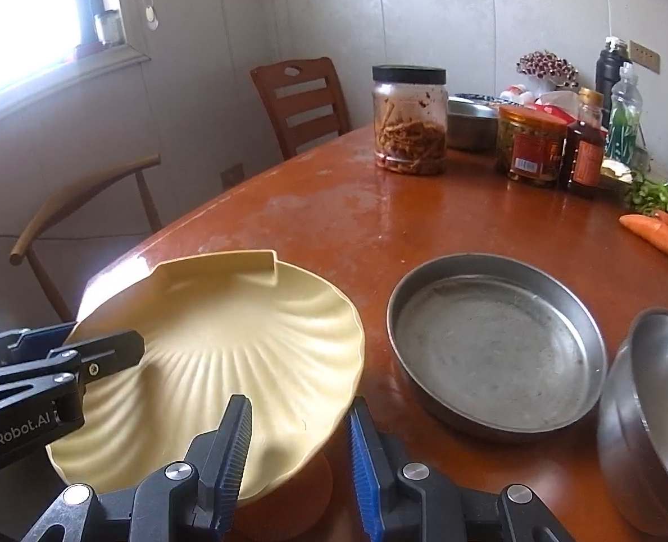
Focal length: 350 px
> camera to point 535,444 distance pls
Tell me briefly.
0.14 metres, roughly.
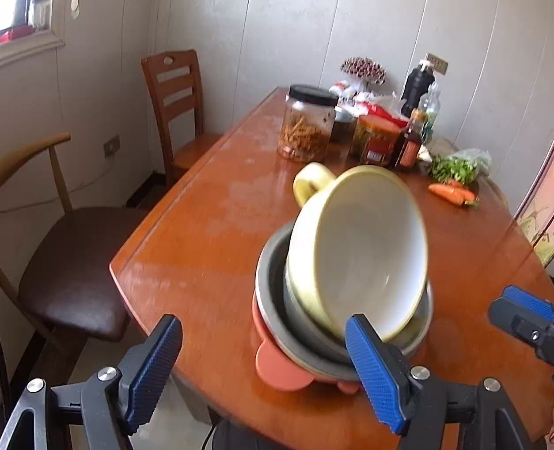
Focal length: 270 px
> camera to point 225,33 distance pls
Tell me briefly.
1.04 metres, roughly.
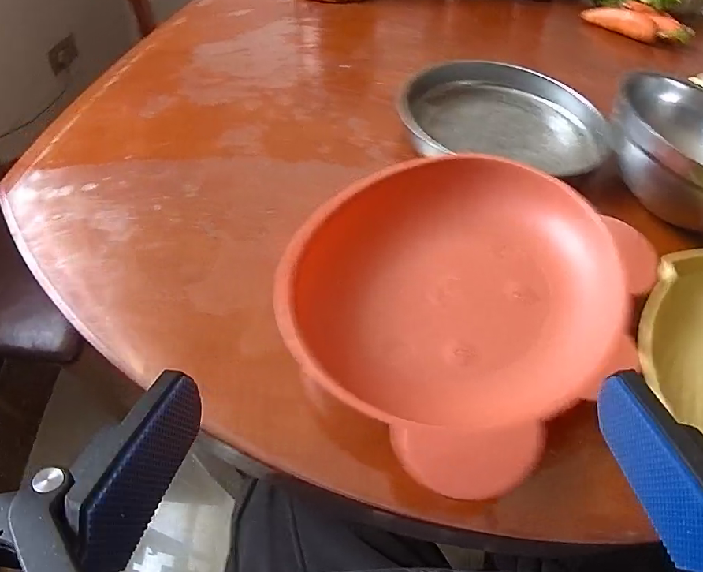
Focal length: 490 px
> camera to point 38,341 distance pls
Tell me briefly.
0.56 metres, roughly.
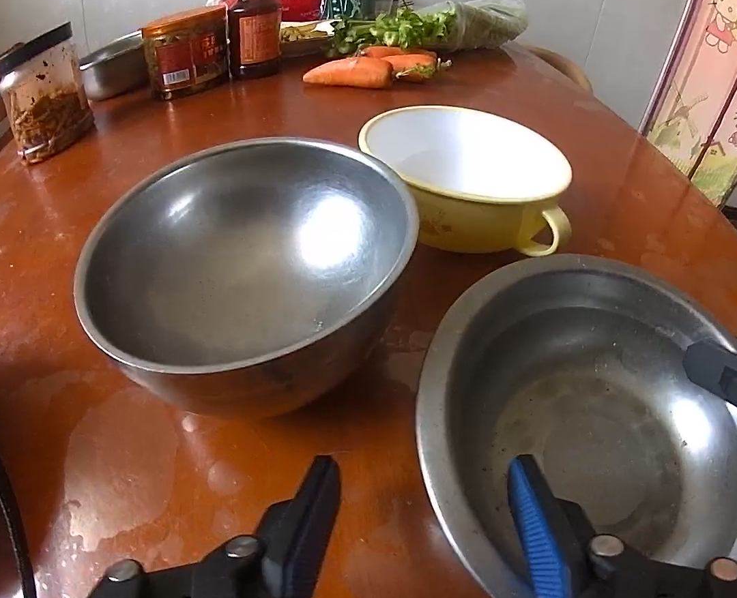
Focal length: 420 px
> camera to point 567,334 distance pls
Tell me briefly.
0.16 metres, roughly.
